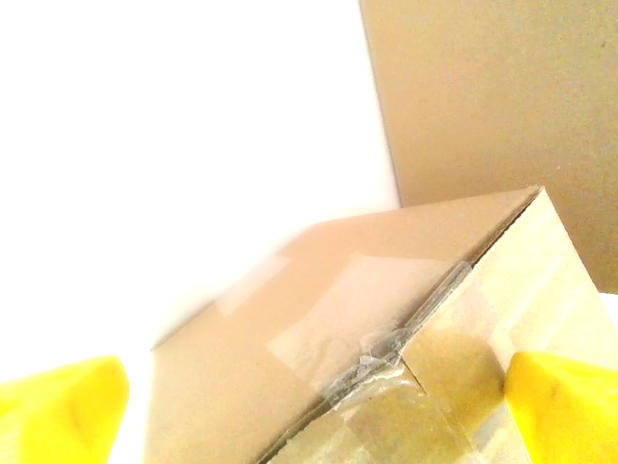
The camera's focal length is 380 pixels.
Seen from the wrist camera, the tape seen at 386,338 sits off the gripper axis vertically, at 1.3 cm up.
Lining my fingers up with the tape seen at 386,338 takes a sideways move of 1.6 cm right.
